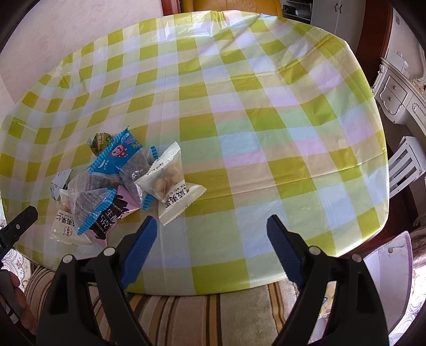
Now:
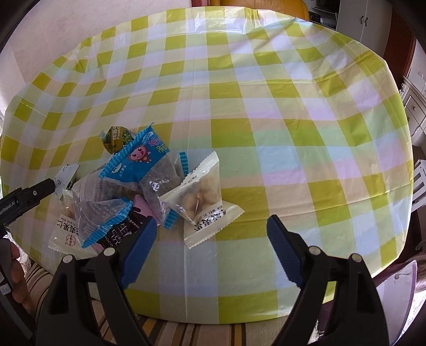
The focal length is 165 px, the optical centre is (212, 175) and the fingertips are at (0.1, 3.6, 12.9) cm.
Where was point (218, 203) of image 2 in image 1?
[181, 182]
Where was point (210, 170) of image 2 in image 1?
[173, 157]
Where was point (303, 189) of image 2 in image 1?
[263, 167]
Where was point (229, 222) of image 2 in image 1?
[194, 199]
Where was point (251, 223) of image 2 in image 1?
[215, 199]
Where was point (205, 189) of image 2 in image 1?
[172, 173]
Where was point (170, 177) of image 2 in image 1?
[143, 166]
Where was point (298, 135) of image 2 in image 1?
[258, 121]
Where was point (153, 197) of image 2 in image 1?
[131, 184]
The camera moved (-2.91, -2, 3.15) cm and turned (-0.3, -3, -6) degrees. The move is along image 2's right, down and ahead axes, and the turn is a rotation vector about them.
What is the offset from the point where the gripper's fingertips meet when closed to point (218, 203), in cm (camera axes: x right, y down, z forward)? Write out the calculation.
Same point in image 1: (181, 182)
Lens distortion: small
Corrected for the turn = (181, 182) rotated by (0.3, 3, 6) degrees = (189, 178)
Disparity in x = 189 - 218 = -29 px
Pixels from centre = 189 - 212 = -23 px
Depth = (focal length * move right - pixels from centre * move ahead) / disparity = (165 * (-2.91) - (-23) * 3.15) / (-29) = (-480.15 - (-72.45)) / (-29) = -407.7 / (-29) = 14.1 cm
Right of the camera = (x - centre x) * depth / focal length = (218 - 212) * 14.1 / 165 = 0.5 cm
Down from the camera = (y - centre y) * depth / focal length = (203 - 175) * 14.1 / 165 = 2.4 cm
Offset = (right, down, depth) - fingertips = (0.5, 2.4, 14.1) - (0.1, 3.6, 12.9) = (0.4, -1.2, 1.2) cm
Would the fingertips close on that exact spot? maybe
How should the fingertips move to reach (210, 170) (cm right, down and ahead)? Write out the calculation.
Same point in image 1: (173, 157)
Lens distortion: small
Corrected for the turn = (173, 157) rotated by (0.3, 3, 6) degrees = (184, 153)
Disparity in x = 184 - 210 = -26 px
Pixels from centre = 184 - 212 = -28 px
Depth = (focal length * move right - pixels from centre * move ahead) / disparity = (165 * (-2.91) - (-28) * 3.15) / (-26) = (-480.15 - (-88.2)) / (-26) = -391.95 / (-26) = 15.1 cm
Right of the camera = (x - centre x) * depth / focal length = (210 - 212) * 15.1 / 165 = -0.2 cm
Down from the camera = (y - centre y) * depth / focal length = (170 - 175) * 15.1 / 165 = -0.5 cm
Offset = (right, down, depth) - fingertips = (-0.2, -0.5, 15.1) - (0.1, 3.6, 12.9) = (-0.3, -4.1, 2.2) cm
Would the fingertips close on that exact spot? no
